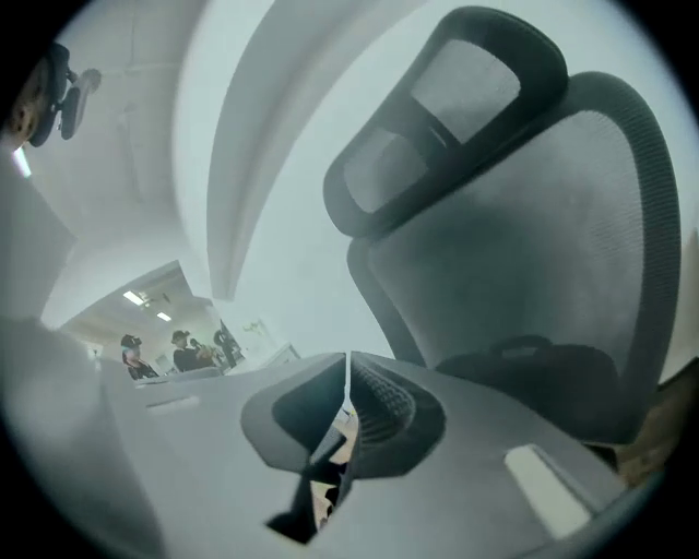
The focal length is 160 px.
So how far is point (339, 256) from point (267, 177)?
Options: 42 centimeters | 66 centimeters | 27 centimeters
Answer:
42 centimeters
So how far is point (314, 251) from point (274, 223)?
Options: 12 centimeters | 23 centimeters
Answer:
23 centimeters
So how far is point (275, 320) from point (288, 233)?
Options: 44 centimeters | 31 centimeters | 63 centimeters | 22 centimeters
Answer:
63 centimeters
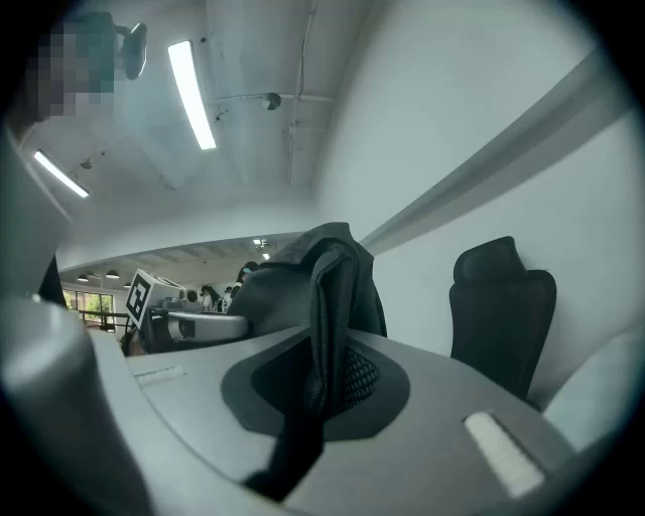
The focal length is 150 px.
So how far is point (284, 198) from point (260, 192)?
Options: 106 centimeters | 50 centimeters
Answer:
50 centimeters
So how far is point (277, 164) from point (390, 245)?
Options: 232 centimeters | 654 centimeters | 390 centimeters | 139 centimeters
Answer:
232 centimeters
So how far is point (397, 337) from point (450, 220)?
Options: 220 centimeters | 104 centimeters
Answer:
104 centimeters
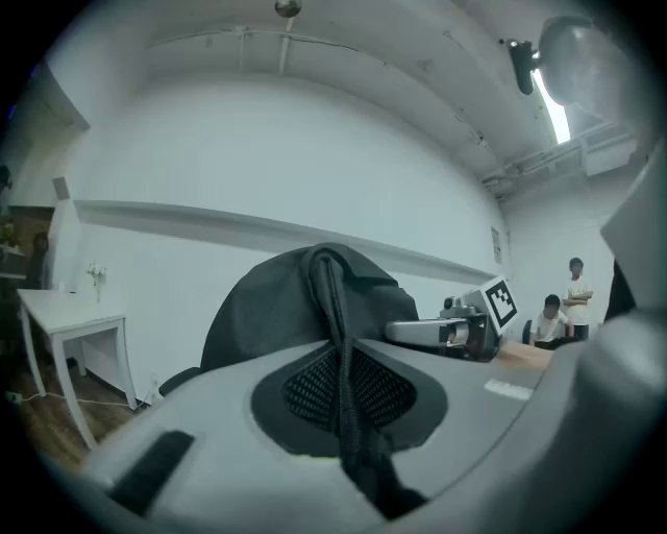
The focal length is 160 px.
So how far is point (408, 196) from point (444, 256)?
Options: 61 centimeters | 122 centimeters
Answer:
61 centimeters
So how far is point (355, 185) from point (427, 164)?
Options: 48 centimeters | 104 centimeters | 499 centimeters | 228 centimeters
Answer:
104 centimeters
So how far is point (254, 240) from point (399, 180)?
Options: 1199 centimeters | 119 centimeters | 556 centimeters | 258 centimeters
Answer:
119 centimeters
